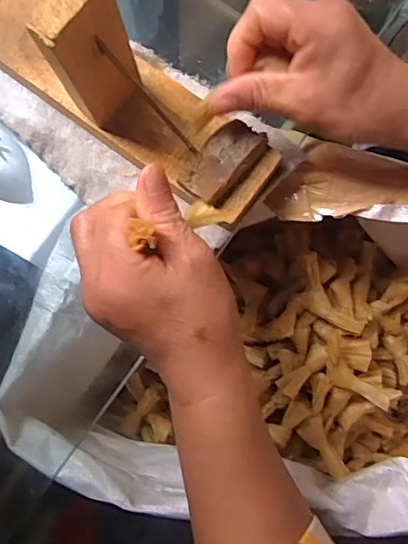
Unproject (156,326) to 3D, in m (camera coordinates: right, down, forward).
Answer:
(-0.023, 0.026, 0.255)

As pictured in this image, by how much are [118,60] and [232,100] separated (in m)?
0.070

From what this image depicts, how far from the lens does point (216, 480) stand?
273mm

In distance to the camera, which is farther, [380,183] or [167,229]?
[380,183]

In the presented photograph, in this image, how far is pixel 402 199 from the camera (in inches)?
13.87

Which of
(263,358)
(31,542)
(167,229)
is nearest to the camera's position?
(167,229)

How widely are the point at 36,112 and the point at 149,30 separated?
110 mm

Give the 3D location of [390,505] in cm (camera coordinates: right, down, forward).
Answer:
(13.4, 16.8, 38.4)

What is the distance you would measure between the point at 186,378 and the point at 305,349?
0.677ft

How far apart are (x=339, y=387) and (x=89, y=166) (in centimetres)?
26.6

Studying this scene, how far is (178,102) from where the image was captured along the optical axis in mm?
338

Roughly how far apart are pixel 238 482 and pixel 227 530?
0.024 metres

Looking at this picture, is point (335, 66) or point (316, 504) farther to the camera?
point (316, 504)

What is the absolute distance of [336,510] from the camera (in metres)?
0.369

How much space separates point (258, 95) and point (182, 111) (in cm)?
6.3

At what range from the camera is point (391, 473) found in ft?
1.272

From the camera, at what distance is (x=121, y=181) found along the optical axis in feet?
1.141

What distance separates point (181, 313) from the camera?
257 mm

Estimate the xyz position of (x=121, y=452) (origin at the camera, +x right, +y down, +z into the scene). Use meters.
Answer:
(-0.070, 0.153, 0.451)

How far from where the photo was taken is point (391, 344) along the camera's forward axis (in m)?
0.479

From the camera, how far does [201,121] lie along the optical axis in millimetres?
302

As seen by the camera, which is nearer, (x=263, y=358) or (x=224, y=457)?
(x=224, y=457)

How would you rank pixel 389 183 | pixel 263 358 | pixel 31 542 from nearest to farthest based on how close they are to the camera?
1. pixel 389 183
2. pixel 263 358
3. pixel 31 542
